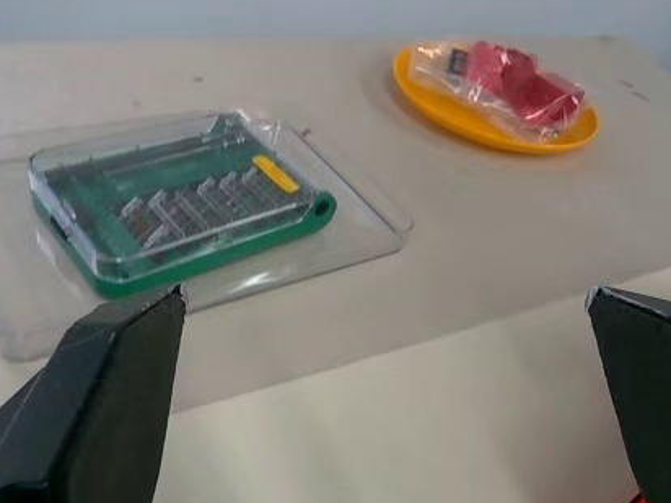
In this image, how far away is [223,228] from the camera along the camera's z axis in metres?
0.342

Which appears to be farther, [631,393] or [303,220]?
[303,220]

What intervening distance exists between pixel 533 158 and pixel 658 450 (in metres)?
0.474

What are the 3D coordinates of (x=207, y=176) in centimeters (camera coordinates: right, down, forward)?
(-7.5, -4.4, 38.1)

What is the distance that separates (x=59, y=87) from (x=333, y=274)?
0.247 m

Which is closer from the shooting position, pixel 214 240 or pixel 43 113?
pixel 214 240

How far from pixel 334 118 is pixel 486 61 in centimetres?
14.8

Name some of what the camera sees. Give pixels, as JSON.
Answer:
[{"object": "clear plastic tray", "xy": [166, 202]}]

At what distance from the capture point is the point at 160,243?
0.327 m

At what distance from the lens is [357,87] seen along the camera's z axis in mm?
559

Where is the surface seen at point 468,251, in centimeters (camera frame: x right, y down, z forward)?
(8.4, 0.0, 40.8)

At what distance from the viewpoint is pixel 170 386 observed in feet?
0.309

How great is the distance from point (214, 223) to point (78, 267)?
0.072 m

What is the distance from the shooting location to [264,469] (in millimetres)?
264

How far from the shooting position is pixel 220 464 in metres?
0.262

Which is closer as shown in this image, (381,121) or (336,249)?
(336,249)

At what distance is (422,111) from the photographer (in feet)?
1.717

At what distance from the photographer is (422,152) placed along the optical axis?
497 millimetres
